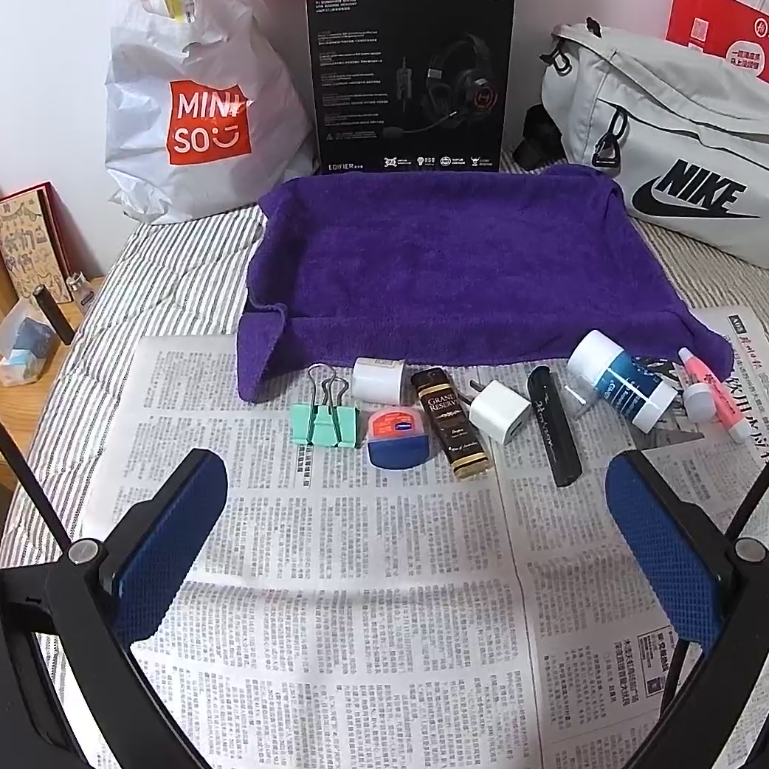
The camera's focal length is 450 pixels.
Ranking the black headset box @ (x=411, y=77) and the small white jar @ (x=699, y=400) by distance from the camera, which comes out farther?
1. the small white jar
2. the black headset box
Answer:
2.
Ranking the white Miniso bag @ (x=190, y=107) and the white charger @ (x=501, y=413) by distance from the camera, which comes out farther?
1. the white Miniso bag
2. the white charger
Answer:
1.
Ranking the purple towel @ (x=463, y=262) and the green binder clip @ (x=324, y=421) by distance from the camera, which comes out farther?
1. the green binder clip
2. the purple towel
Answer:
2.
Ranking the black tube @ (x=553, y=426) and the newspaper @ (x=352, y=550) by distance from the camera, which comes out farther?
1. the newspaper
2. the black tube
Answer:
2.
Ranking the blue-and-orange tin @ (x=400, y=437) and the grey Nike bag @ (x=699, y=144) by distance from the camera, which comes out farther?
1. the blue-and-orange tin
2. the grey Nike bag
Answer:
2.
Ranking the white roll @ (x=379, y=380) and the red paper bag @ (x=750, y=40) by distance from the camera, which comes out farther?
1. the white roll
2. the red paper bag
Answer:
2.
